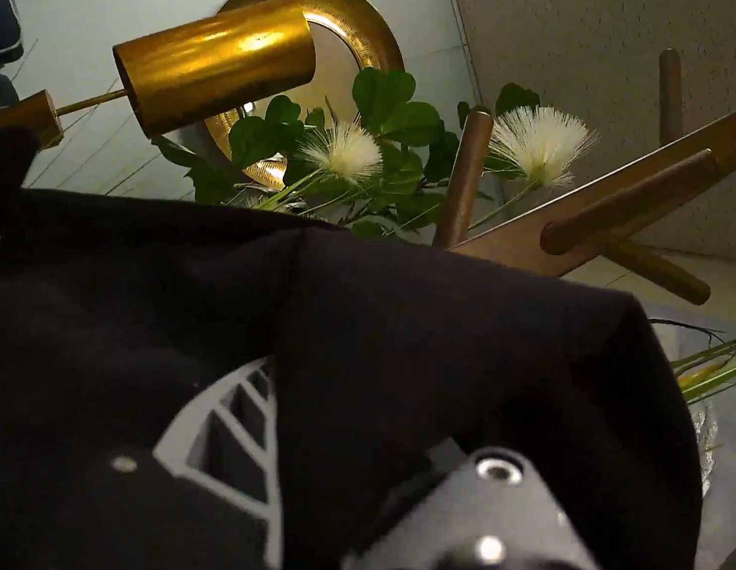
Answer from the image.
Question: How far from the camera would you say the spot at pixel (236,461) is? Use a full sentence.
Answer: Relative to the camera, the spot at pixel (236,461) sits at a depth of 0.09 m.

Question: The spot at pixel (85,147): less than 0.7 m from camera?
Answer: no

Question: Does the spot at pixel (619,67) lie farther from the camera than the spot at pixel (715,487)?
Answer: yes

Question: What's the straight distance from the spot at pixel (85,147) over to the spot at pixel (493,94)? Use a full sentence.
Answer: The vector from the spot at pixel (85,147) to the spot at pixel (493,94) has a length of 1.50 m.

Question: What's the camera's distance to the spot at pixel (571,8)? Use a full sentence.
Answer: The distance from the camera to the spot at pixel (571,8) comes out to 1.40 m.

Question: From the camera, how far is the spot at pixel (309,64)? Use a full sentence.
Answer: In this image, the depth of the spot at pixel (309,64) is roughly 1.08 m.

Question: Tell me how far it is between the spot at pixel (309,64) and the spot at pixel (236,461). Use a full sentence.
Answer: A straight line from the spot at pixel (309,64) to the spot at pixel (236,461) would be 1.14 m long.

